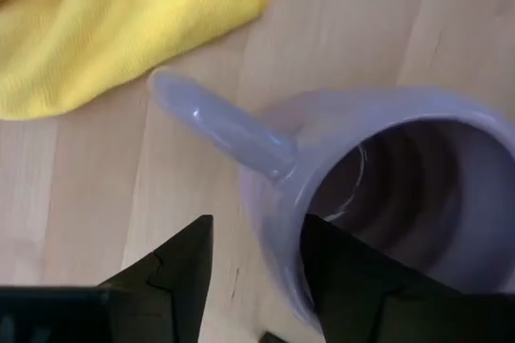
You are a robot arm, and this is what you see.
Prompt: Which way must the camera pan, left or right, for the cloth located at (25, 56) to arrive at the middle of the frame?
Response: left

Prompt: Should a centred tool travel towards or away from the right side of the frame to grab the cloth located at (25, 56)?
Response: away from

